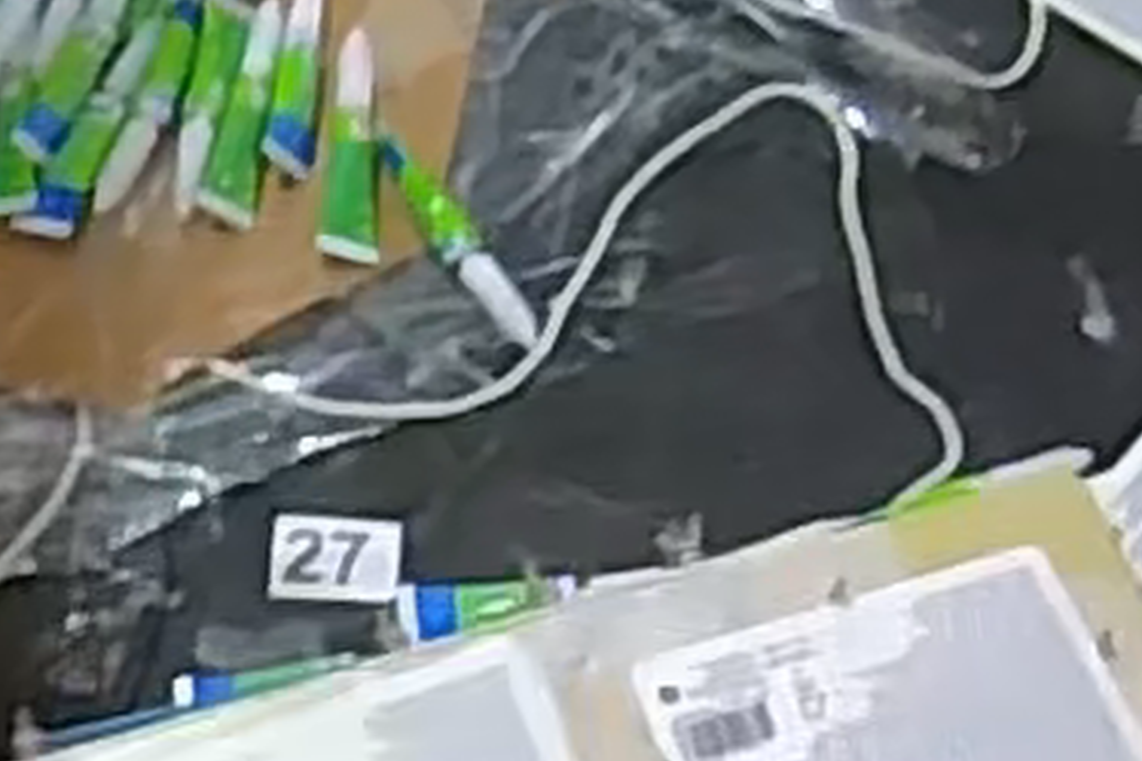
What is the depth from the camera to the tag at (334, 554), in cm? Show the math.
Edges: (268, 558), (402, 566)
Real span parallel to the image plane ≈ 3.8 cm
Span in pixels = sqrt((402 - 268)^2 + (566 - 558)^2) = 134 px
Focal length ≈ 2200 px
Depth = focal length * real span / span in pixels = 2200 * 3.8 / 134 = 62.4 cm
